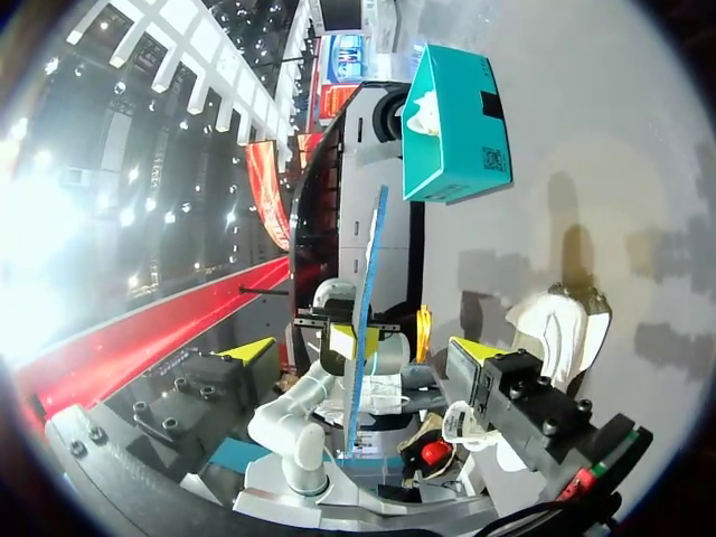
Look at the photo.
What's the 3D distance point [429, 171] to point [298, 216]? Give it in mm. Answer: about 2213 mm
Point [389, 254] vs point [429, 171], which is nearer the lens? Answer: point [429, 171]
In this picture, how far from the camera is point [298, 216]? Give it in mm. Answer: about 2675 mm
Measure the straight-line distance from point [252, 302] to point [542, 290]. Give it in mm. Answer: about 6979 mm
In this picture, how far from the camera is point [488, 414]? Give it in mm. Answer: about 66 mm
